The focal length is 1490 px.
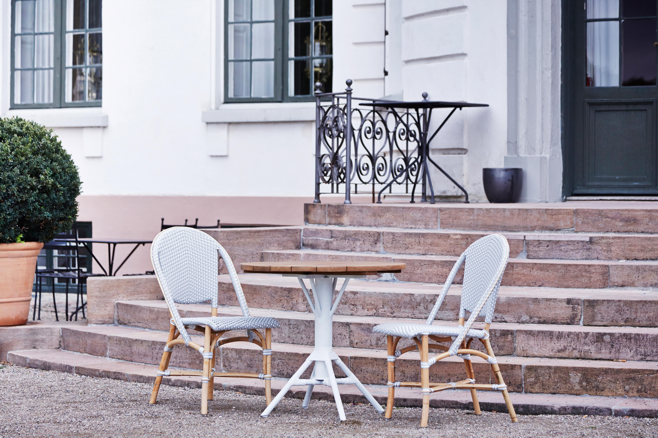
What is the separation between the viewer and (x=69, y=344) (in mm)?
11524

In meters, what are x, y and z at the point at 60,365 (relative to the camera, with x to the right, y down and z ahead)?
(-1.92, 1.05, 10.67)

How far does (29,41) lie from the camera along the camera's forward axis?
20.0m

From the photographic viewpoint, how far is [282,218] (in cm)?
1717

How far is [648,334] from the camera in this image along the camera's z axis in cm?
872

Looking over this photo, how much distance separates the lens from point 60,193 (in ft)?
38.0

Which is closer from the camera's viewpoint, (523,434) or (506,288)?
(523,434)

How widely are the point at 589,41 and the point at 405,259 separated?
15.2 ft

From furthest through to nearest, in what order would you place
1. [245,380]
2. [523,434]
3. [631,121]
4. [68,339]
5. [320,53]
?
[320,53] > [631,121] > [68,339] > [245,380] > [523,434]

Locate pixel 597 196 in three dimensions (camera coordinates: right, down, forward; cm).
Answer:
(268, -22, 1487)

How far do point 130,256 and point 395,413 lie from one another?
9.67m

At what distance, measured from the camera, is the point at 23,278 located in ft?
38.3

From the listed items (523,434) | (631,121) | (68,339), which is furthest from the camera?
(631,121)

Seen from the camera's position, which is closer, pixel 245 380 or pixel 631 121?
pixel 245 380

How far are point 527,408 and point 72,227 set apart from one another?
655 cm

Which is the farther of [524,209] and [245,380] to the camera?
[524,209]

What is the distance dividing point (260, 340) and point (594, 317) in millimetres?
2128

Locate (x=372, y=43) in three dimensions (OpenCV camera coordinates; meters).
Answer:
(0.48, -1.95, 16.55)

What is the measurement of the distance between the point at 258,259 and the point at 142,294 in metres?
1.31

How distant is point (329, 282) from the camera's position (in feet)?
27.0

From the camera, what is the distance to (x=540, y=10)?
1446cm

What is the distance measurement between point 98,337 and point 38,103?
9.47m

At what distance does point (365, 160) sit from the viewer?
16.8m
